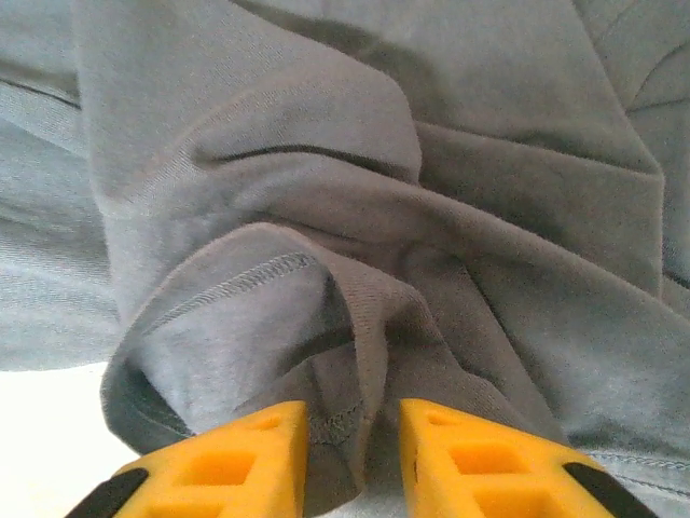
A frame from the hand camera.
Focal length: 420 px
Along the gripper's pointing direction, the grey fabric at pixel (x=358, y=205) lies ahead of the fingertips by 0.047 meters.
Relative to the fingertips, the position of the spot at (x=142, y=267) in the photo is higher.
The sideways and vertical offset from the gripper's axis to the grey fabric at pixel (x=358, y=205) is 0.002 meters right and 0.034 meters up.
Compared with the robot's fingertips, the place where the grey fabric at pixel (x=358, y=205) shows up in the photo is higher.
